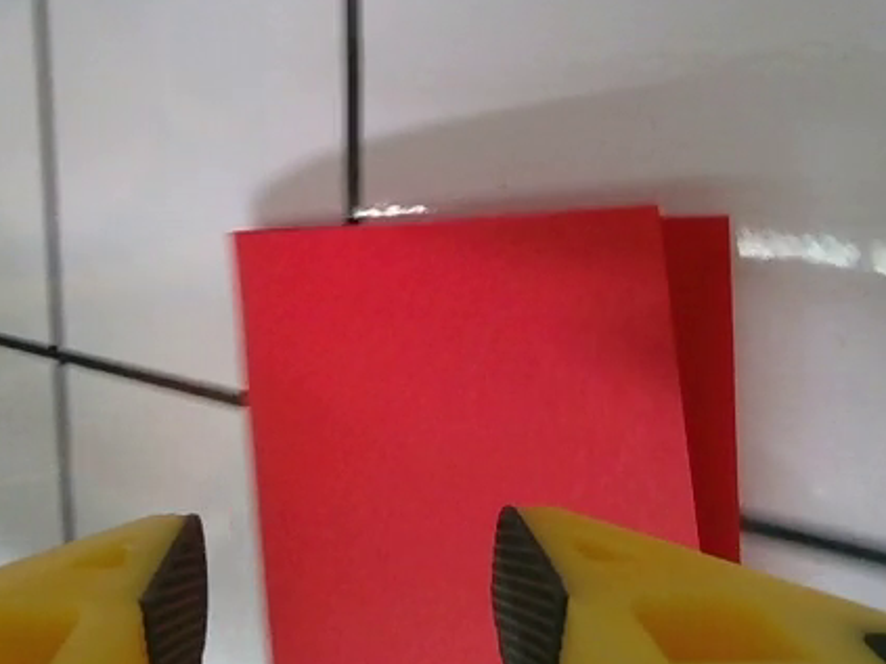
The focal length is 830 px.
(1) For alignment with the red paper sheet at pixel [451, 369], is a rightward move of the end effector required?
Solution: Yes.
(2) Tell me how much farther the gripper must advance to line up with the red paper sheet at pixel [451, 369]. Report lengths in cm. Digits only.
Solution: 5
